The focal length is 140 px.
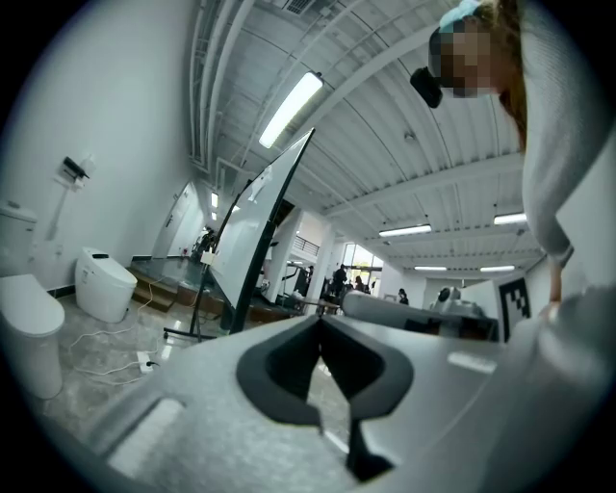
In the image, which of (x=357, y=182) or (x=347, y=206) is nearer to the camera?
(x=357, y=182)

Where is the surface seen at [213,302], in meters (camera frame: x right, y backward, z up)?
(-1.570, -1.928, -0.915)

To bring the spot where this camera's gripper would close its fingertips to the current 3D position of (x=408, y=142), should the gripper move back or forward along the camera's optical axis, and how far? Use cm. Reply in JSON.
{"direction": "forward", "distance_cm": 122.6}

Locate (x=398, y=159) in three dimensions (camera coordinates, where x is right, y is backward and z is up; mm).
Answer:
(1133, -1607, 1132)

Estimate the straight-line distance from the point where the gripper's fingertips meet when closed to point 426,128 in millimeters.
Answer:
2028

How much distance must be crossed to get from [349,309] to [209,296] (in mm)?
2563

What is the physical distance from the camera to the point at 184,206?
2.94 metres

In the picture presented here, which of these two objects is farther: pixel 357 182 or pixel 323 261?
pixel 323 261

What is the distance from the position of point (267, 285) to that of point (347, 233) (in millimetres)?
2322

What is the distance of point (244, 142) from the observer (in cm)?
197.4

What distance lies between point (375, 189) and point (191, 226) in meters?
5.11

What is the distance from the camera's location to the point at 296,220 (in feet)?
10.33

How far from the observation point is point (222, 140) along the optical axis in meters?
1.97

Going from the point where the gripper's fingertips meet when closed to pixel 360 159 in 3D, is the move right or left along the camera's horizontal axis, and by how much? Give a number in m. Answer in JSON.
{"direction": "right", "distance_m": 0.654}

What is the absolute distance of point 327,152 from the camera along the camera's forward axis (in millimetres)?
1877

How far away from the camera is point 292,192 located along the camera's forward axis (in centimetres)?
284.7

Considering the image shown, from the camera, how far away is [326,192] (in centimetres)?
281.7

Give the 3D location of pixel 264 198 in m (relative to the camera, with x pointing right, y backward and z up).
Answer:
(-0.214, -0.600, 0.200)

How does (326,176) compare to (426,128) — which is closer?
(426,128)

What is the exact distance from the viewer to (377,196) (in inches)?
90.88

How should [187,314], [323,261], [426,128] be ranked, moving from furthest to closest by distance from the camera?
1. [323,261]
2. [187,314]
3. [426,128]

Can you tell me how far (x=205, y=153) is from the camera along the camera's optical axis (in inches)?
79.63

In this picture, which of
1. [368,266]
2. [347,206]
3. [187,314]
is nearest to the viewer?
[187,314]

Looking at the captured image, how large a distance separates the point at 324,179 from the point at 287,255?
165.4 centimetres

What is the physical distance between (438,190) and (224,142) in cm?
364.0

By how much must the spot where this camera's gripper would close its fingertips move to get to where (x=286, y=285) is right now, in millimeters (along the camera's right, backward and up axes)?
(-607, -3012, -855)

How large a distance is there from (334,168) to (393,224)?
192.1 centimetres
